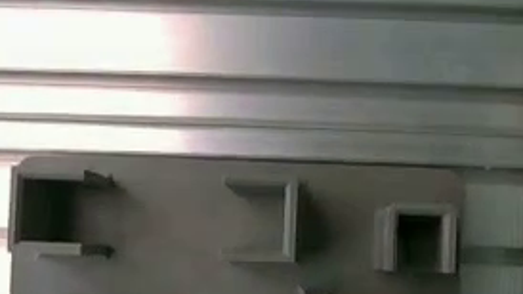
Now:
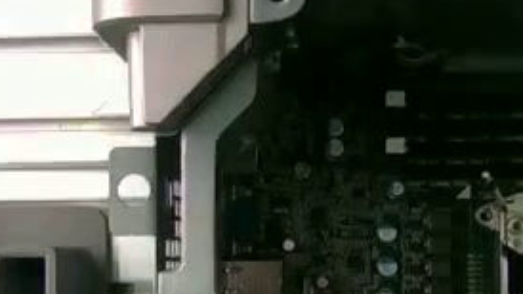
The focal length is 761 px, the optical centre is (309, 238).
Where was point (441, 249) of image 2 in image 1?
out of view
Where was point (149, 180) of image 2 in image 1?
out of view
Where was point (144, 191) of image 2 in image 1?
out of view
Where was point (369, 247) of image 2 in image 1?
out of view
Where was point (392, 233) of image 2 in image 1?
out of view
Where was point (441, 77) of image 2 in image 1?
out of view
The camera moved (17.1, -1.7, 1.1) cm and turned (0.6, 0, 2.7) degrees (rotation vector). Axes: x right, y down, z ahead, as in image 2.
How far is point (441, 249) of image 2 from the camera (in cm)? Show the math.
Match in image 1: out of view, so can't triangulate
Estimated depth ≈ 33.2 cm
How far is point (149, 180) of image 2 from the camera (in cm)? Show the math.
Match in image 1: out of view, so can't triangulate
Estimated depth ≈ 20.8 cm
